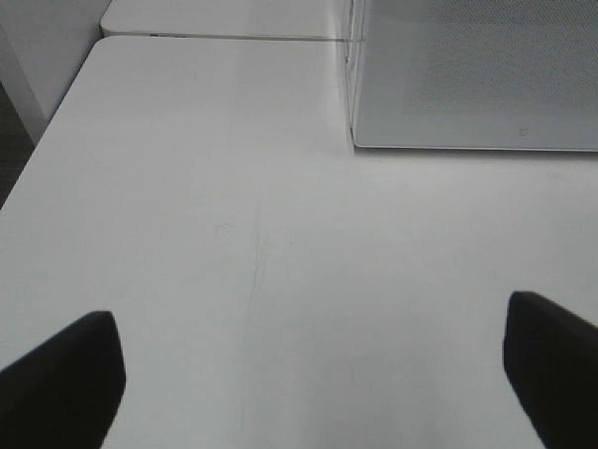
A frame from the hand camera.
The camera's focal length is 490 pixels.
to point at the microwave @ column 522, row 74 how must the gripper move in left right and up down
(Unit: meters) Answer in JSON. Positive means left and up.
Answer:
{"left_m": -0.200, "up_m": 0.032}
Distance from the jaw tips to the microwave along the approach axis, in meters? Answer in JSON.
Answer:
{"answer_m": 0.375}
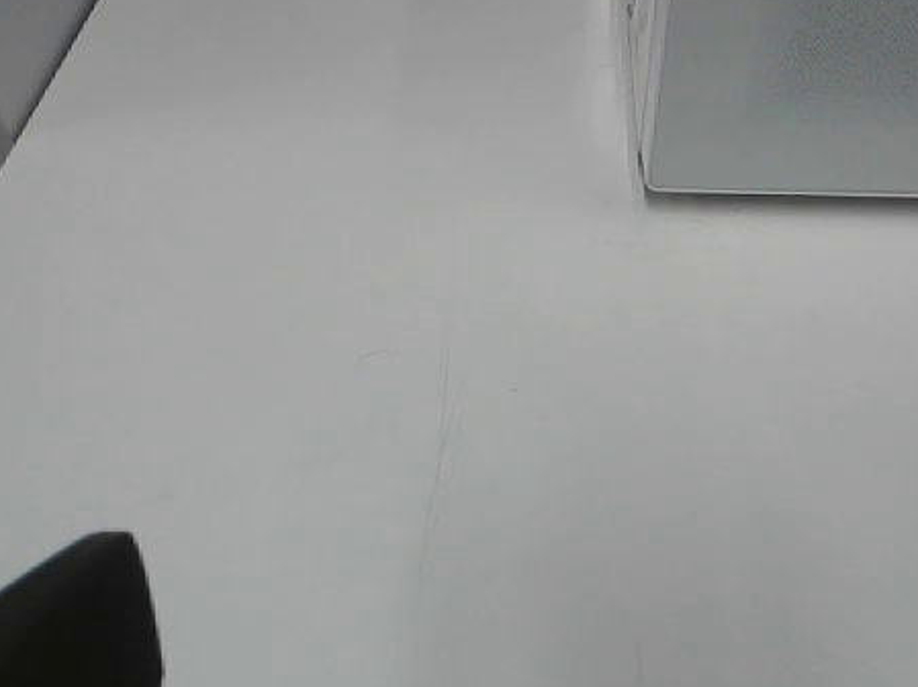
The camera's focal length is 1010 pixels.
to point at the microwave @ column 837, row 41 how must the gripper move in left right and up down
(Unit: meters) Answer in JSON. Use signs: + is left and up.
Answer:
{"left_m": -0.129, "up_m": 0.034}
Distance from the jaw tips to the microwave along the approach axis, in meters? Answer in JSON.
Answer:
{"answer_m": 0.370}
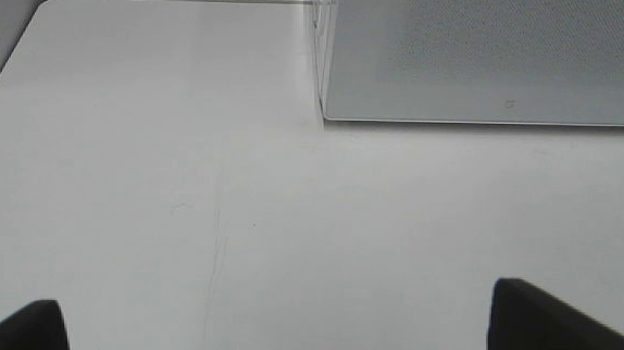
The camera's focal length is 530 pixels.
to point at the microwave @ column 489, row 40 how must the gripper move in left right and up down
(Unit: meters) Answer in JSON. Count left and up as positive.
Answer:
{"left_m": -0.184, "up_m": 0.032}
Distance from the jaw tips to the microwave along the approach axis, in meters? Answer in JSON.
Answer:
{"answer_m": 0.375}
